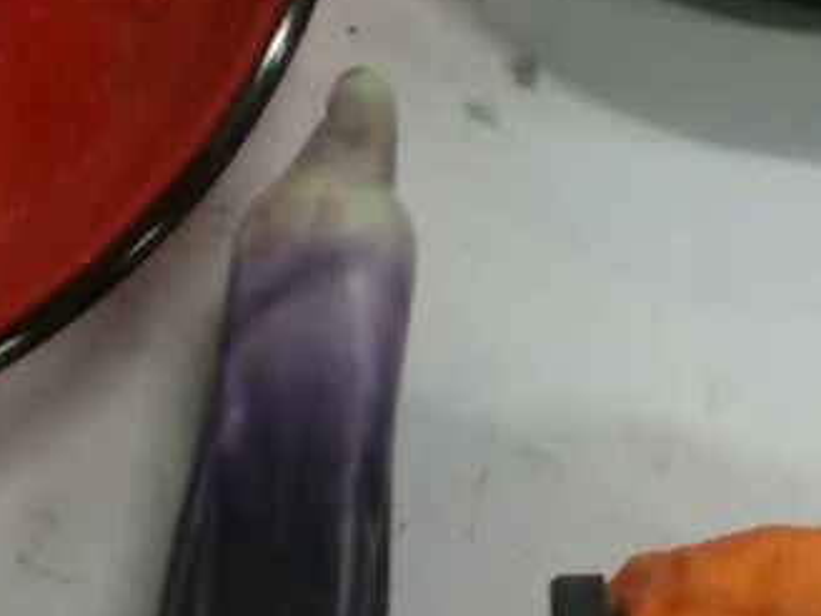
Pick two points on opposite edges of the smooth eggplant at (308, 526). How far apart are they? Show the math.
True size ≈ 3.1 cm
Edges: (182, 508), (390, 539)
Size in pixels = √((390 − 182)² + (539 − 508)²) = 210 px
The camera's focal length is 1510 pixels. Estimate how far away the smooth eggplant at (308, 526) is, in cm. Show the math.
Depth = focal length × true size / size in pixels = 1510 × 3.1 / 210 = 22.3 cm
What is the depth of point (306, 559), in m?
0.22
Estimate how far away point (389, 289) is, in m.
0.23
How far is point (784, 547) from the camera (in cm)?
17.0
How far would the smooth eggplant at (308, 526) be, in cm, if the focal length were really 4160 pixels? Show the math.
Depth = focal length × true size / size in pixels = 4160 × 3.1 / 210 = 61.4 cm
